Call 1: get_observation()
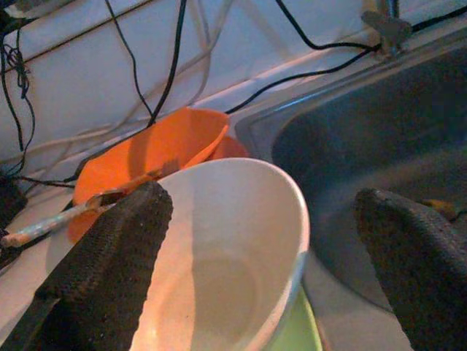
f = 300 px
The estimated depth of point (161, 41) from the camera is 43.6cm.
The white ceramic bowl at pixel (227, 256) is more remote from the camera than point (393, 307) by 13.7cm.
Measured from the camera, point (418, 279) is 6.9cm away.
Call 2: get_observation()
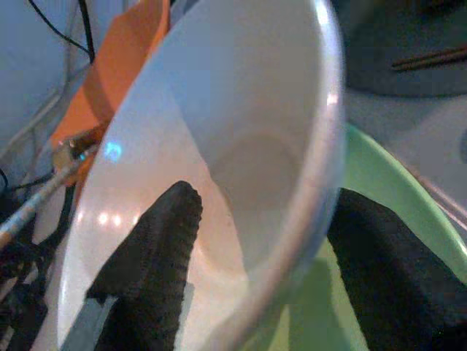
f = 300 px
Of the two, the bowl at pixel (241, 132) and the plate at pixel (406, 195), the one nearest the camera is the plate.
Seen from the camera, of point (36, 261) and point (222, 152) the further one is point (36, 261).
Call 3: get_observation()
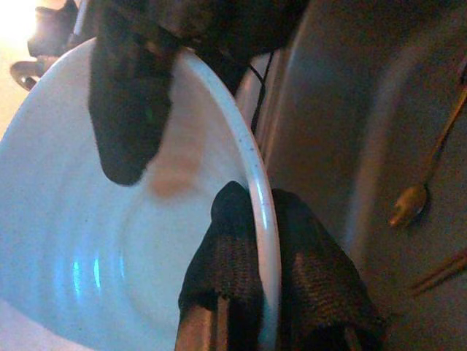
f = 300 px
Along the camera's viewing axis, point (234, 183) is 8.7cm out.
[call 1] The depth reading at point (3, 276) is 36.6cm.
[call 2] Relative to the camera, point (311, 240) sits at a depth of 6.2cm.
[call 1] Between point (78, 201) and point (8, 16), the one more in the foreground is point (78, 201).
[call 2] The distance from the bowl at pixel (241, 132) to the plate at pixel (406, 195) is 8.2cm.
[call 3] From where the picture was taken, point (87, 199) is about 16.7cm away.
